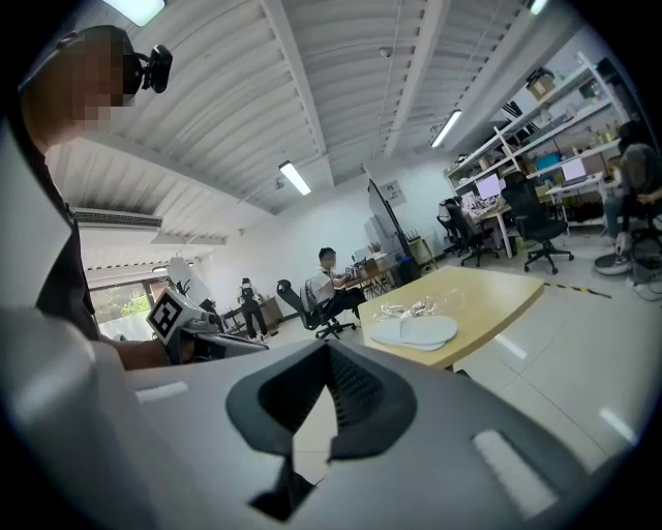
<question>Tell which is farther away: the spot at pixel [348, 123] or the slippers at [415, 332].</question>
<answer>The spot at pixel [348, 123].</answer>
<question>Estimate the distance that separates the bag at [407, 306] and the slippers at [415, 332]. No need to be exact. Don't use digits.</question>
<answer>Twenty-one centimetres.</answer>
<question>Has the bag at [407, 306] got more than 100 centimetres of space between it and the camera? Write 1 for yes and 0 for no.</question>
<answer>0</answer>
<question>Camera distance of the spot at pixel [448, 143]? No need to be exact. Don't use digits.</question>
<answer>Three hundred centimetres.</answer>
<question>What depth does the camera see the spot at pixel [340, 305] at? No need to be exact. Don't use digits.</question>
<answer>One hundred ninety-three centimetres.</answer>
<question>Give the depth of the spot at pixel [303, 221] relative to the camera. No need to be exact. Don't use digits.</question>
<answer>Three hundred eighty-four centimetres.</answer>
<question>From the camera, how far is the spot at pixel [361, 212]? No need to be exact. Don't use digits.</question>
<answer>Three hundred sixty-five centimetres.</answer>
